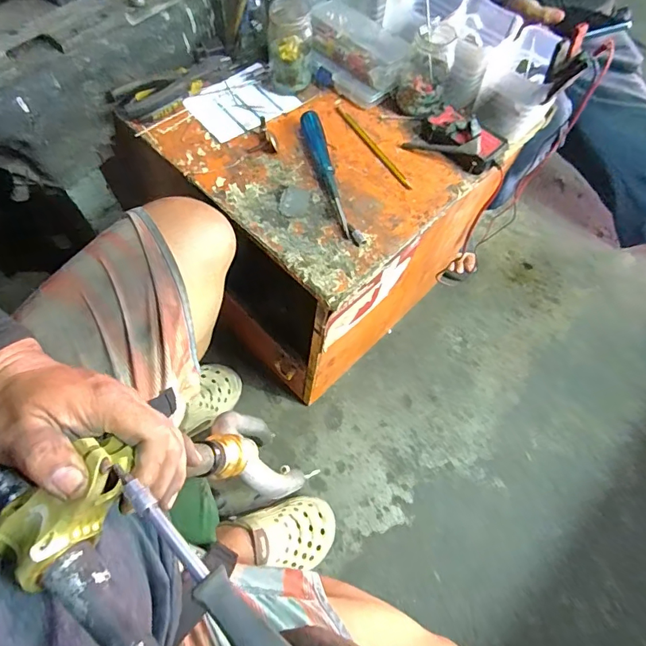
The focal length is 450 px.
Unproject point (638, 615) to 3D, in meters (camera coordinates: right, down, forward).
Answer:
(0.556, 0.517, 0.824)

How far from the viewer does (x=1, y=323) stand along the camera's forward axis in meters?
0.32

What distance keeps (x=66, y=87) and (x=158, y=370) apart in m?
0.40

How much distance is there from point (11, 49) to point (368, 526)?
3.039 feet

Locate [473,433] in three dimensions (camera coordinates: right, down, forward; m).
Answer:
(0.309, 0.229, 0.950)

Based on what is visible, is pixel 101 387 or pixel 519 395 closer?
pixel 101 387

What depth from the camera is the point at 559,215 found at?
1.24 metres

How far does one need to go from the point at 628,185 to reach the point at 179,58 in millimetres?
1008

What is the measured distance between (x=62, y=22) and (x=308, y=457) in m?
0.80

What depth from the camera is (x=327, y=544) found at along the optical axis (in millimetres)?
800

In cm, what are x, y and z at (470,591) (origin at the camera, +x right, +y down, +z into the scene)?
(26.8, 49.5, 84.3)

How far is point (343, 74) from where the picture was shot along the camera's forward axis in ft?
2.17

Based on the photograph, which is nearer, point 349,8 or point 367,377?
point 349,8

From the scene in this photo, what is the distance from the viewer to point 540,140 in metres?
0.75

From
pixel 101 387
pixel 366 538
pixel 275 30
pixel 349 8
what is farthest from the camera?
pixel 366 538

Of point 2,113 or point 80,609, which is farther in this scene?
point 2,113

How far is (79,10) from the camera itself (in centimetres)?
57.0

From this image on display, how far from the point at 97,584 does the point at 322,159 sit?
0.51 m

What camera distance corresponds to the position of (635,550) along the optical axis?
871 millimetres

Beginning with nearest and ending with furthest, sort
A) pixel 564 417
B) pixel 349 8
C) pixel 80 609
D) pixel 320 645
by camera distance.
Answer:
1. pixel 320 645
2. pixel 80 609
3. pixel 349 8
4. pixel 564 417

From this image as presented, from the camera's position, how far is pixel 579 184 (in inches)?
50.52

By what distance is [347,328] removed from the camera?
0.68 meters

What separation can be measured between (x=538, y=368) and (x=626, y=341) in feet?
0.78
